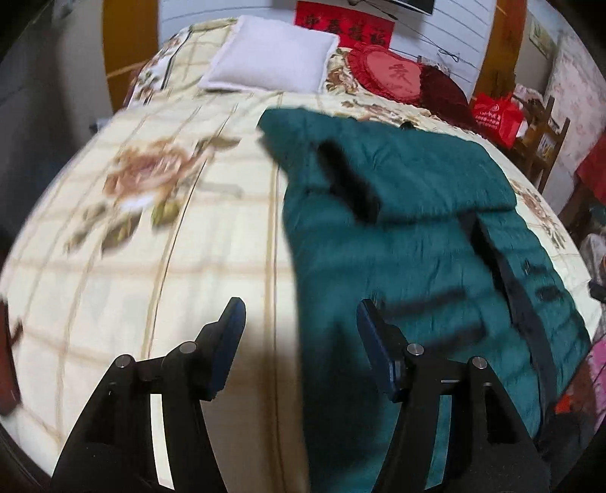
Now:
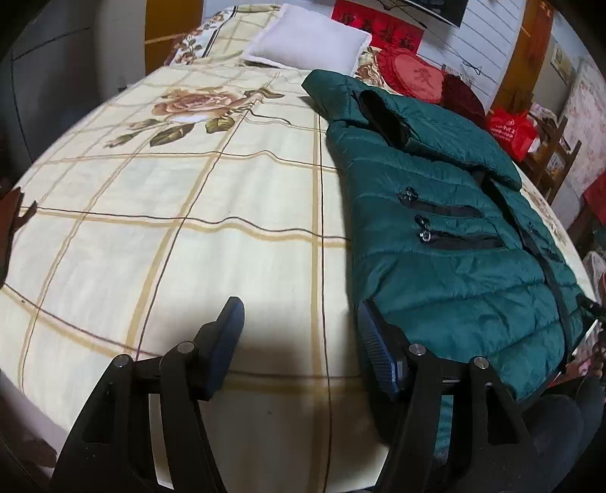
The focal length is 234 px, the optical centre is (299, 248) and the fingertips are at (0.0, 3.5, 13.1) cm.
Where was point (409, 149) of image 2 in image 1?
[381, 222]
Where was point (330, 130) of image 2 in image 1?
[286, 206]
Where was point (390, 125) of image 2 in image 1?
[356, 193]
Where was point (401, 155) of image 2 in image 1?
[370, 235]
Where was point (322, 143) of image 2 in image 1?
[278, 223]
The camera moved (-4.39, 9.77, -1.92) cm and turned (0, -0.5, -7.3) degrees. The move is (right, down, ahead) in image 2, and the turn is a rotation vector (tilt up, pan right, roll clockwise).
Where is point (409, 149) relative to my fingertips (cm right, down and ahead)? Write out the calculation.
Same point in image 1: (381, 222)
Lens distortion: too large to triangulate
Estimated depth ≈ 22.6 cm
Right of the camera ≈ 12.3 cm
Down from the camera ≈ -11.1 cm
From the fingertips = (right, down, depth) − fingertips = (12.3, -11.1, 22.6) − (0.0, 3.5, 13.1) = (12.3, -14.6, 9.5) cm
Between the fingers? no
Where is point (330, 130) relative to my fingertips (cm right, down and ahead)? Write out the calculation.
Same point in image 1: (286, 206)
Lens distortion: too large to triangulate
Estimated depth ≈ 25.1 cm
Right of the camera ≈ 3.6 cm
Down from the camera ≈ -14.0 cm
From the fingertips = (right, down, depth) − fingertips = (3.6, -14.0, 25.1) − (0.0, 3.5, 13.1) = (3.6, -17.5, 12.0) cm
Between the fingers? no
